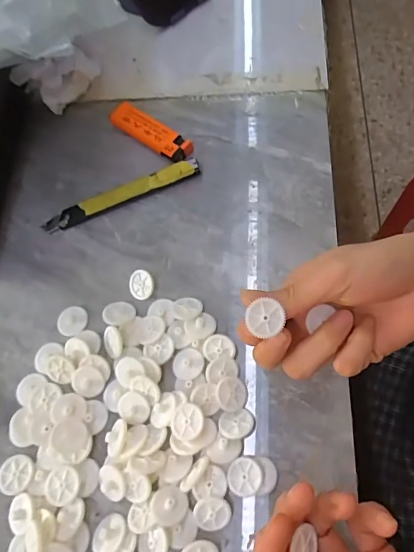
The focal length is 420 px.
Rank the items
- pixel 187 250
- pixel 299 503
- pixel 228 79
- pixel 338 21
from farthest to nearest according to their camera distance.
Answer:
pixel 338 21
pixel 228 79
pixel 187 250
pixel 299 503

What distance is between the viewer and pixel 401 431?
0.39 meters

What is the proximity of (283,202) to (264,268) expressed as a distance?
0.06 metres

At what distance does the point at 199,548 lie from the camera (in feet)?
0.85

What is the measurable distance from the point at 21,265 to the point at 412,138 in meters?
1.20

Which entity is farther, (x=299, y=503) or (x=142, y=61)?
(x=142, y=61)

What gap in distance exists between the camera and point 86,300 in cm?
34.3

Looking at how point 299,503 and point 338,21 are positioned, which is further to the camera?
point 338,21

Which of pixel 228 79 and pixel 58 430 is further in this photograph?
pixel 228 79

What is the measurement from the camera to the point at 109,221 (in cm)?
36.3

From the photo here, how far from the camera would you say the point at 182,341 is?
30.9 centimetres

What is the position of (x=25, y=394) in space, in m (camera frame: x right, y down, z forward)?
(-0.120, 0.079, 0.322)

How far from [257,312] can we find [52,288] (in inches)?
7.48

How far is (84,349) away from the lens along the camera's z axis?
1.037ft

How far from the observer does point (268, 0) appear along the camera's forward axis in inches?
16.22

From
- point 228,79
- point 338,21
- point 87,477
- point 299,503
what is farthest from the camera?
point 338,21

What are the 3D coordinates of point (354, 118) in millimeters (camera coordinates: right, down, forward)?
(479, -516, 1271)

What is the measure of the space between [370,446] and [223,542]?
195 millimetres

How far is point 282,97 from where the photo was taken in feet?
1.22

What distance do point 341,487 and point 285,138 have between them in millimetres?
271

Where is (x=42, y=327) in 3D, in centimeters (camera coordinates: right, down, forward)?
(-11.8, 3.5, 34.3)

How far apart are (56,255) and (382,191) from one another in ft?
3.38

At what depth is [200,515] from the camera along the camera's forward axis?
27.0 cm
